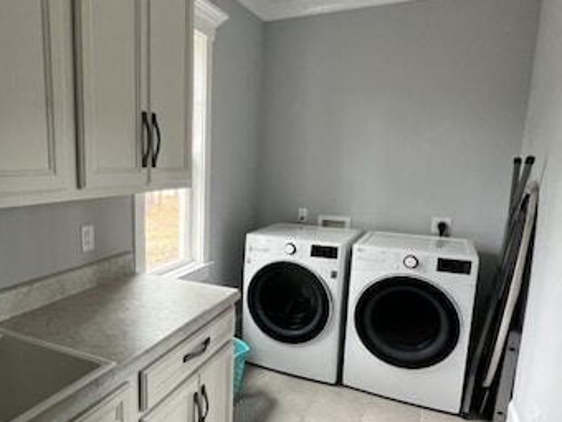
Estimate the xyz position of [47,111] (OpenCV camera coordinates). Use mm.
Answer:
(-676, -285, 1152)

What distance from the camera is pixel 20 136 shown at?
1070mm

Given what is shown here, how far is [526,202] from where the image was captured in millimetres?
2718

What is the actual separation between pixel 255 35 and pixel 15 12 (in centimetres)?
253

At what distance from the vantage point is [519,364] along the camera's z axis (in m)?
2.56

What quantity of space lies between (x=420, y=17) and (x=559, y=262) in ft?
6.49

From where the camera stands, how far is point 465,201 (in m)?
3.25

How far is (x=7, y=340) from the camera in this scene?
1196mm

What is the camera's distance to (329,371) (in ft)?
9.52

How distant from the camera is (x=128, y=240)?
1.98m

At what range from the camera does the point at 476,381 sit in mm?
2765

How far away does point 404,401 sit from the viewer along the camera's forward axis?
280 cm

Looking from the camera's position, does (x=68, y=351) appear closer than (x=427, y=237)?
Yes

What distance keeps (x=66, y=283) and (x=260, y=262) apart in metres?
1.51

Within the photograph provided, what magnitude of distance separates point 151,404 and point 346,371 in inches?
73.8

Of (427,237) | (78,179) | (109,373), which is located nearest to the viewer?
(109,373)

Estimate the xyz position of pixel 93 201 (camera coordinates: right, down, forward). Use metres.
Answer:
(-0.81, -0.04, 1.74)

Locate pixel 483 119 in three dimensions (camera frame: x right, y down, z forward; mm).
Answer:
(1295, -590, 3189)

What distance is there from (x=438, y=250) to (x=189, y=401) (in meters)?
1.82

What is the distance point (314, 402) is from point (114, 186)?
6.44ft

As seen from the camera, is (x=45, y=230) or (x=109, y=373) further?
(x=45, y=230)

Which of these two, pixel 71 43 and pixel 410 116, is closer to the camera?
pixel 71 43

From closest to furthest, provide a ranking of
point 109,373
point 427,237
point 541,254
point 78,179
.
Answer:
point 109,373 → point 78,179 → point 541,254 → point 427,237
